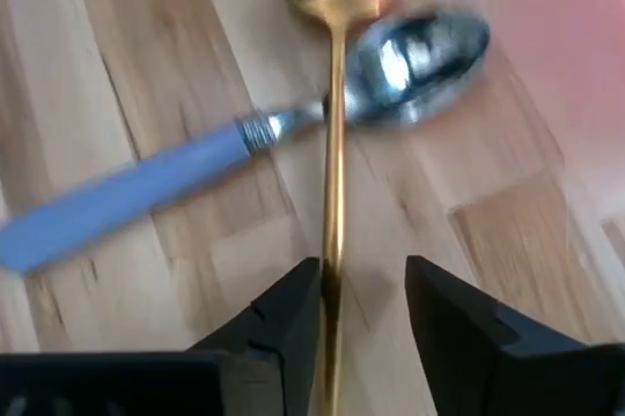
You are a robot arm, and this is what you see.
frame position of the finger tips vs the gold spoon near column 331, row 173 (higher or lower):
lower
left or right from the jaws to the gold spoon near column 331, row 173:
left
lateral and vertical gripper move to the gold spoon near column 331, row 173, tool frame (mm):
10 to the left, then 24 up
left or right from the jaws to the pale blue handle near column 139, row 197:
left
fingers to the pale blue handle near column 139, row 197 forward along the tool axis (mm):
14
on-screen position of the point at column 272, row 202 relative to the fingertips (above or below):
above
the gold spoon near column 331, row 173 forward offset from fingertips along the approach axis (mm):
18
